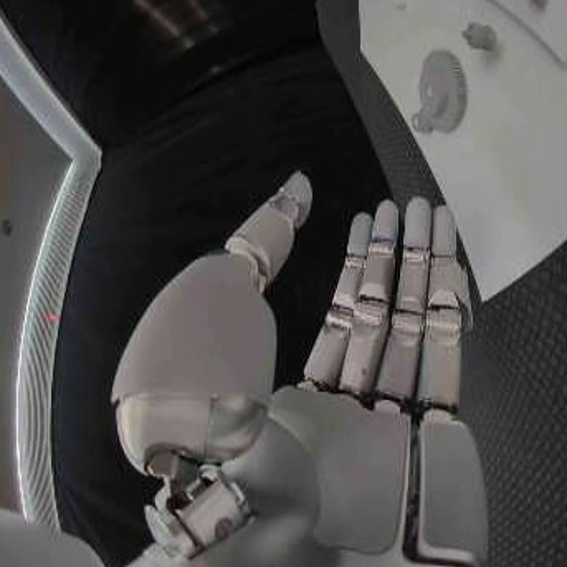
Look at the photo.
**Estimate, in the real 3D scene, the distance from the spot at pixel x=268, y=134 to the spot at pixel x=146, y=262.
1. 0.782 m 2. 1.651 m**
1. 0.782 m

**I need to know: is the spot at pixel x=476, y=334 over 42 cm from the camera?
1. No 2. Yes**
1. No

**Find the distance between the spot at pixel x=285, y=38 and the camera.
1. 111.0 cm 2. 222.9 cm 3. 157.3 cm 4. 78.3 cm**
1. 111.0 cm

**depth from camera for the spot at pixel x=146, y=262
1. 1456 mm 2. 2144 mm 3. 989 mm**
3. 989 mm

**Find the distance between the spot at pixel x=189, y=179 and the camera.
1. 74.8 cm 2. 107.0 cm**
2. 107.0 cm

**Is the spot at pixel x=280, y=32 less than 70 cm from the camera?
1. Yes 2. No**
2. No

